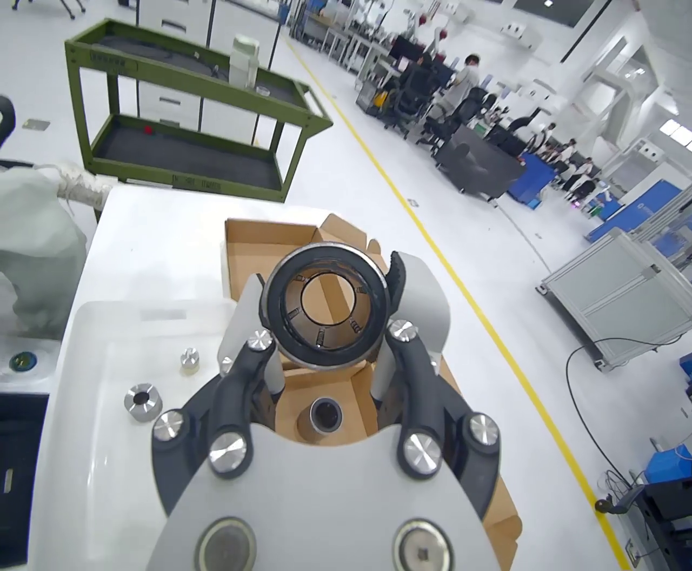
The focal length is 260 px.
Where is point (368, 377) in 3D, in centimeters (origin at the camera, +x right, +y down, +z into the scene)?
(5.2, 18.1, 45.5)

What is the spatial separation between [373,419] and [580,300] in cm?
302.4

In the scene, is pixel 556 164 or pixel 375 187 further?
pixel 556 164

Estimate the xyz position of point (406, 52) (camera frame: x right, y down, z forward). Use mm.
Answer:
(1070, -3512, 3907)

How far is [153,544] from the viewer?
0.27m

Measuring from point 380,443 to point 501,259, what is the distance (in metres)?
3.28

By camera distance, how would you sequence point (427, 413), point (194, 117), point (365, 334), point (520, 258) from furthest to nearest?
1. point (520, 258)
2. point (194, 117)
3. point (365, 334)
4. point (427, 413)

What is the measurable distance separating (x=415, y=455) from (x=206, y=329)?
45.7 cm

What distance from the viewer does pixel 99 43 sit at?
0.68m

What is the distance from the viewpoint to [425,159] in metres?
3.97

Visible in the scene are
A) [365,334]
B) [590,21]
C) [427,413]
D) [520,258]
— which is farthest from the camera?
[590,21]

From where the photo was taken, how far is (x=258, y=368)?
0.270 feet

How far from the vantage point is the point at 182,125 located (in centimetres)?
157.0

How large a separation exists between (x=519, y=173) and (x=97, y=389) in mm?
4930

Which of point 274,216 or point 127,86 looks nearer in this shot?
point 274,216

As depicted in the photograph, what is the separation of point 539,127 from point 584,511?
4092 mm

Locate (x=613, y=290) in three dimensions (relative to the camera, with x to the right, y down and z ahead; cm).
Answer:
(250.9, 14.6, 217.5)

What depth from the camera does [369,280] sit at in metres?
0.11

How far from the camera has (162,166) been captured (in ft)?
2.99

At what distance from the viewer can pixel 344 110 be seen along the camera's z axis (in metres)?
3.77

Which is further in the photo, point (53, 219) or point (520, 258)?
point (520, 258)

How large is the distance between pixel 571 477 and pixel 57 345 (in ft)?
7.68

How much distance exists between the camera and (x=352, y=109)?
3992 millimetres
